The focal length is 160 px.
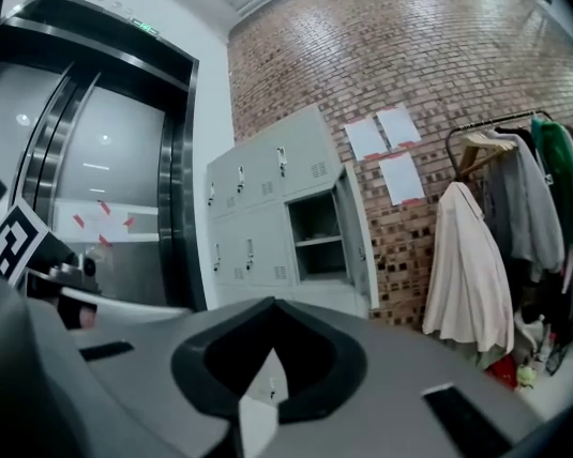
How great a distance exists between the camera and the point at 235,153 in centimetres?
94.8

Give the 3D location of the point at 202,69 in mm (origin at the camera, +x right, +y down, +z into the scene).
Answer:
(-994, -1935, 1248)

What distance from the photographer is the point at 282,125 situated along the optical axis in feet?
2.569

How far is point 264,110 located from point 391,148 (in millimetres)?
1217

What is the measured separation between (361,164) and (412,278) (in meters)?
0.803

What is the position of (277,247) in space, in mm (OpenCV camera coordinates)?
(-42, 94, 806)

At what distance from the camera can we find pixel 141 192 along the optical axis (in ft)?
2.771

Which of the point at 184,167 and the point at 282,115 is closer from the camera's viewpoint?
the point at 184,167

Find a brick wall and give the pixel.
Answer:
(446, 48)

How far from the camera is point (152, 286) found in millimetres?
829

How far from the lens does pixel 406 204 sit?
2.858ft

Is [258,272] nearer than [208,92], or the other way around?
[258,272]

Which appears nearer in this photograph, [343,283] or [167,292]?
[343,283]

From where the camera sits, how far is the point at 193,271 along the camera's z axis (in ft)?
3.009

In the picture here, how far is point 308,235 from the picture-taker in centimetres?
104.6

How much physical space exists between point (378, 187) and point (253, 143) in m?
0.836

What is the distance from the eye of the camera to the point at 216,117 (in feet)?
4.452

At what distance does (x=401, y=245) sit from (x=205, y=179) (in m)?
1.431
